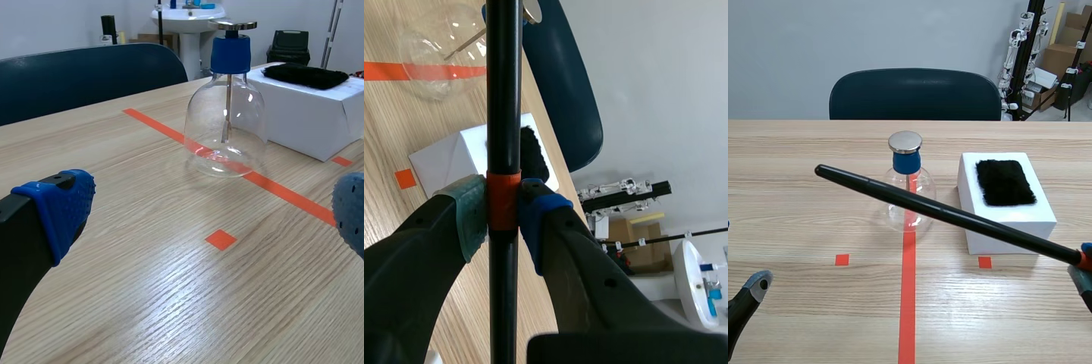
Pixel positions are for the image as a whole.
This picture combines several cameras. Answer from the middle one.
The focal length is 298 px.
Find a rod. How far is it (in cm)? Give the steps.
Pixel: (504, 114)
Endpoints: (486, 182), (519, 182)
Size in the image = 519 - 486 = 33 px
Actual size ~ 1.3 cm
Depth = focal length * actual size / size in the image = 298 * 1.3 / 33 = 11.7 cm
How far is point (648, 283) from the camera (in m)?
2.29
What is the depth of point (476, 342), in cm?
33.1
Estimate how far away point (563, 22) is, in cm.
67.3
